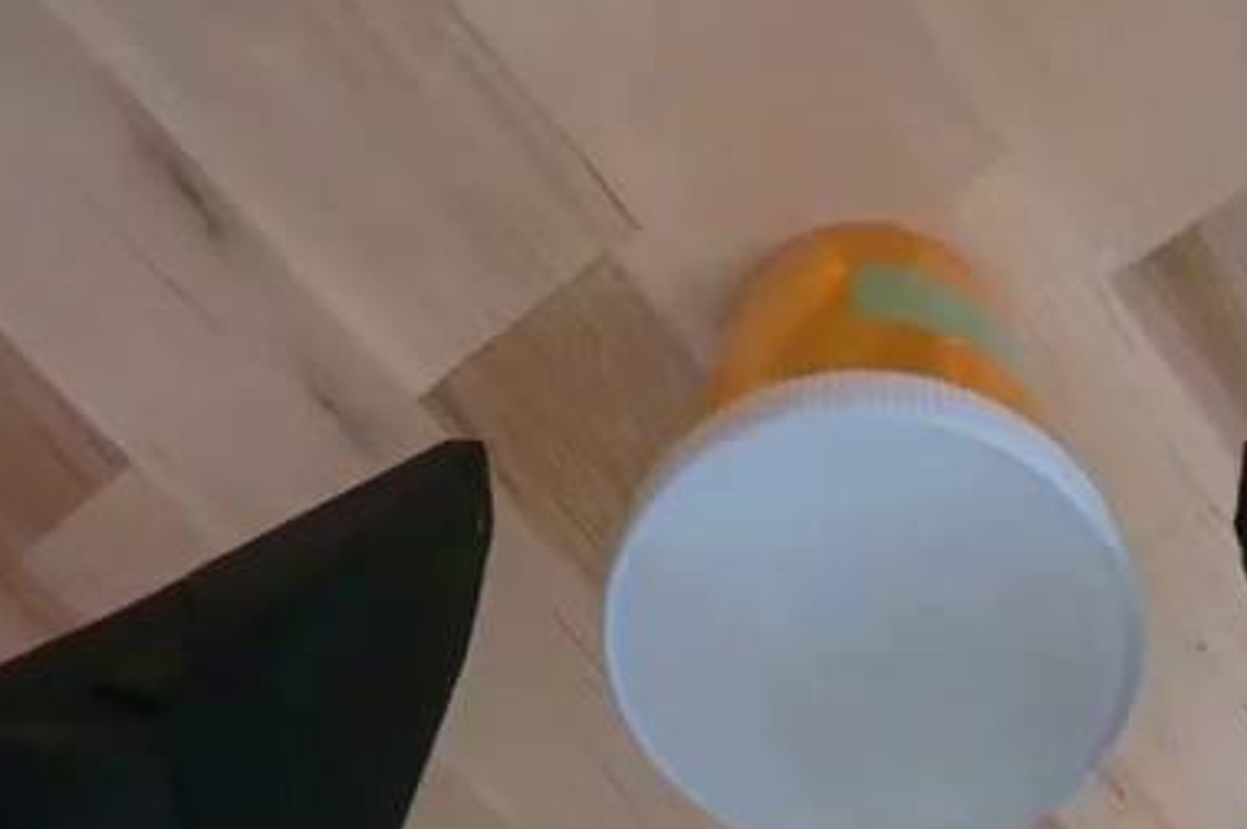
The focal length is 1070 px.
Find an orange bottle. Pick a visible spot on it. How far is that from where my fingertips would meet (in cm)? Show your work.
Where the fingertips would meet: at (879, 480), depth ≈ 10.9 cm
Orange bottle: at (866, 593), depth ≈ 8.5 cm
Ahead = object depth − fingertip depth = 8.5 − 10.9 = -2.4 cm
Right of the fingertips ≈ -0.3 cm
Down from the fingertips ≈ 0.5 cm
Total distance = √(ahead² + right² + down²) = √((-2.4)² + (-0.3)² + 0.5²) = 2.5 cm
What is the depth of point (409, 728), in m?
0.09
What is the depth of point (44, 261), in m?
0.15
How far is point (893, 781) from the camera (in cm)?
9.0
